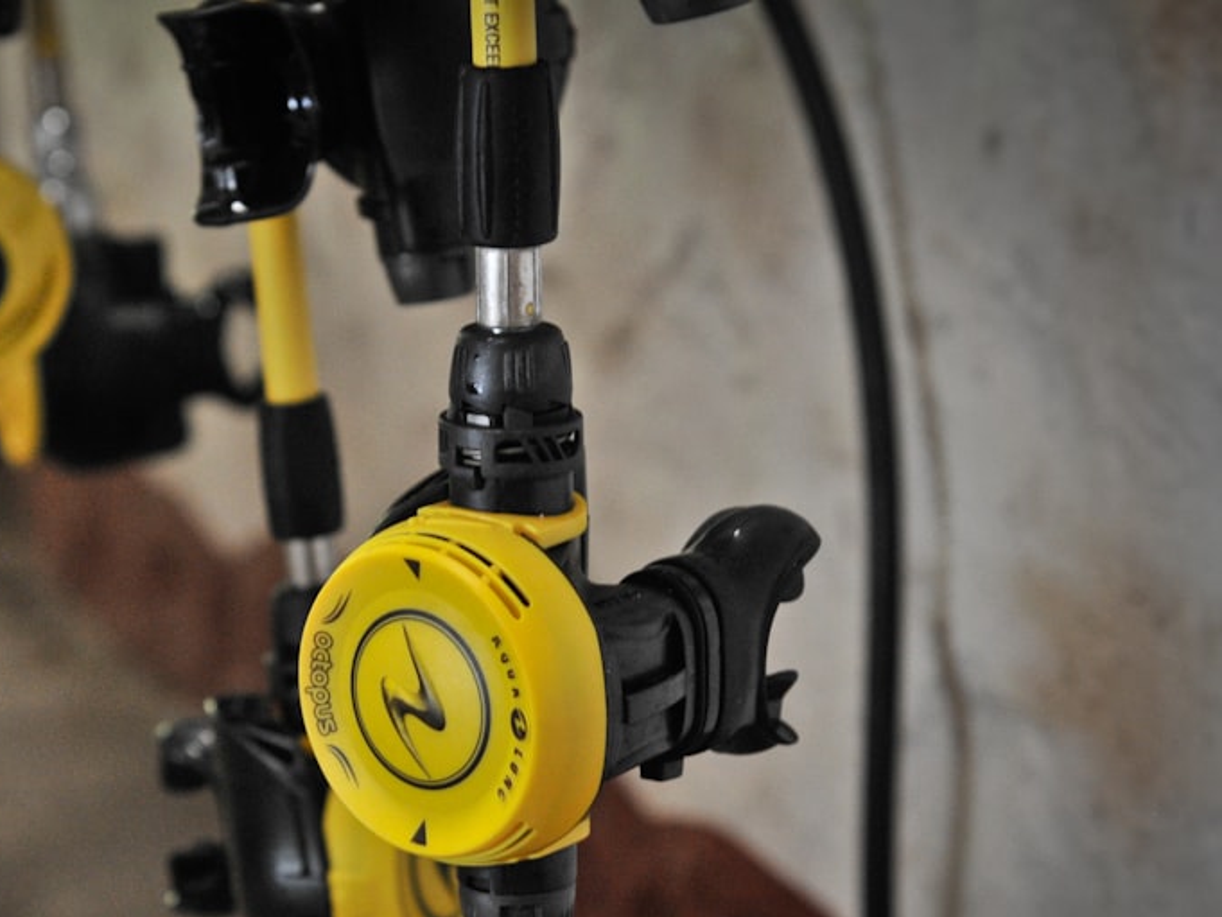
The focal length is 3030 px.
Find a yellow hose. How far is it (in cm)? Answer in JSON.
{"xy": [282, 311], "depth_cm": 70.7}
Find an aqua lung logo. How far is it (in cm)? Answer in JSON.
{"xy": [420, 698], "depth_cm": 58.6}
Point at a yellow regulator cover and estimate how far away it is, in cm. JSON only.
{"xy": [458, 686], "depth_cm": 58.0}
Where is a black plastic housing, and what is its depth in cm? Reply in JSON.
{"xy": [271, 874], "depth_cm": 72.0}
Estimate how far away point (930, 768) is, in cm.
95.0
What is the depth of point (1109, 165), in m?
0.822
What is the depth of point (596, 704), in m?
0.576
